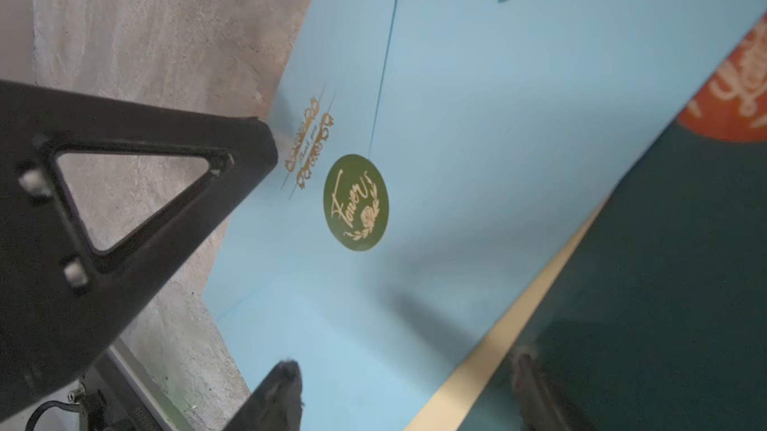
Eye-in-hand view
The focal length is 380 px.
- If two balls were rolled at equal speed straight from the camera, one to the green envelope at x=756, y=300 and one to the cream envelope at x=441, y=412, which object would be hit first, the green envelope at x=756, y=300 or the cream envelope at x=441, y=412?
- the green envelope
- Held up as a printed transparency and seen from its printed side, which side of the green envelope at x=756, y=300 would the cream envelope at x=441, y=412 be on, right or left?
- left
- If the wrist rolled 180 degrees so the camera is upside down, would the cream envelope at x=441, y=412 show up to the left or right of the green envelope at x=756, y=300?
- right
- If a ripple spread out evenly in all directions from the camera, which object would it pass first, the cream envelope at x=441, y=412 or the green envelope at x=756, y=300?
- the green envelope
